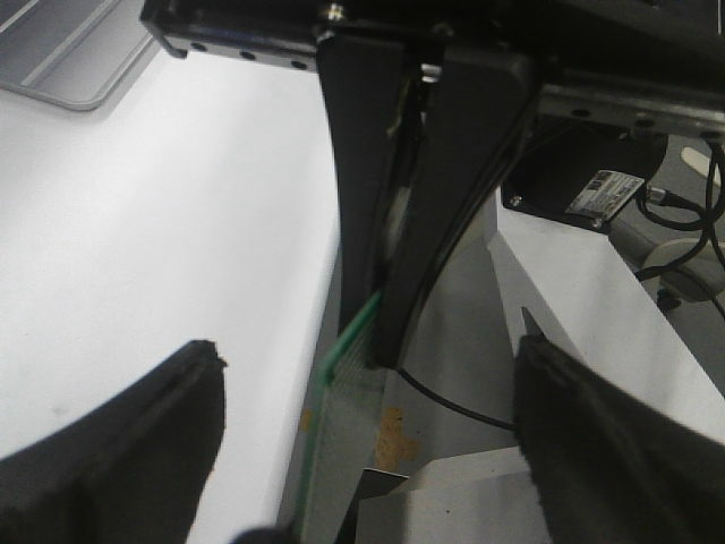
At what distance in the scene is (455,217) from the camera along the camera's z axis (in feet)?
0.407

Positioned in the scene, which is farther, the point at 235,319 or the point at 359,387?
the point at 235,319

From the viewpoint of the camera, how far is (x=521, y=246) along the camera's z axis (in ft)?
1.441

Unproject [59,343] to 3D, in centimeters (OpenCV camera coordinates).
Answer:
(-15.4, 4.8, 28.6)

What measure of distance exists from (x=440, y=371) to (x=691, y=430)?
116.4cm

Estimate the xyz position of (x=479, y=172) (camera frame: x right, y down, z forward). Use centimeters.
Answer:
(2.5, -1.7, 12.2)

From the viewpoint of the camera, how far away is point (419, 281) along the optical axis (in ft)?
0.415

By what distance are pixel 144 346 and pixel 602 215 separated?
354mm

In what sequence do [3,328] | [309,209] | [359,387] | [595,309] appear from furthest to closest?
[595,309] > [309,209] > [3,328] > [359,387]

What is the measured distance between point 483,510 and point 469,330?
0.722 m

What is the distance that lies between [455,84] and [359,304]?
54 millimetres

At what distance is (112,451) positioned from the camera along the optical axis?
0.072m

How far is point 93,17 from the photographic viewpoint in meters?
0.446

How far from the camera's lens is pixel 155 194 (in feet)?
1.187

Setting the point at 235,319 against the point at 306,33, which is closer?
the point at 306,33

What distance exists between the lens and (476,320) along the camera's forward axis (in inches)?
52.17

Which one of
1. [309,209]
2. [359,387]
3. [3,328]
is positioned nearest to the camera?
[359,387]

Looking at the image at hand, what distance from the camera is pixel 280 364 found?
12.30 inches

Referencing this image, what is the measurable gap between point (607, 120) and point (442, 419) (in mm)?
1104

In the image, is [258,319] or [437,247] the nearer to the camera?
[437,247]

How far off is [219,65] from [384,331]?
0.391 metres

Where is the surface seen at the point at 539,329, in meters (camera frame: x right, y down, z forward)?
(0.149, 0.068, 0.473)

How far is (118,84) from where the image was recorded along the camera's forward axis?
16.19 inches
